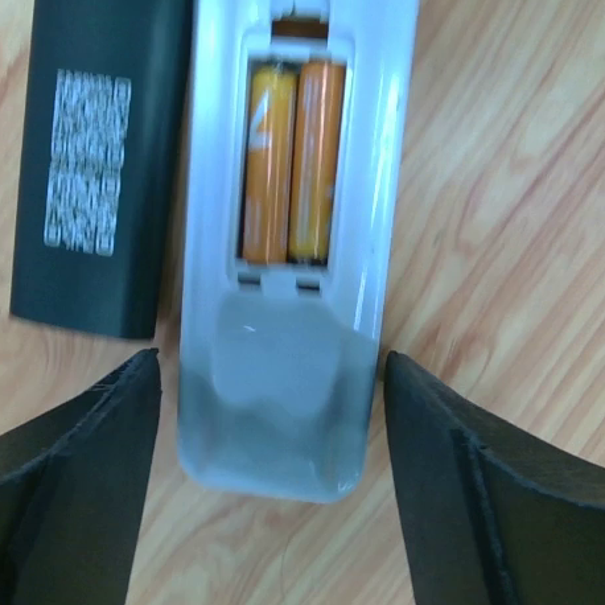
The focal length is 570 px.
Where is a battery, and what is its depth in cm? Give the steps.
Position in the image: (272, 79)
Edges: (262, 264), (274, 63)
Size in pixels = sqrt((274 - 262)**2 + (264 - 63)**2) = 201 px
Actual size ~ 4.4 cm
Distance = focal length * actual size / size in pixels = 570 * 4.4 / 201 = 12.5 cm
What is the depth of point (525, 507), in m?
0.066
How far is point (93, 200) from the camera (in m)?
0.138
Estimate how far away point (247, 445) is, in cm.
13.7
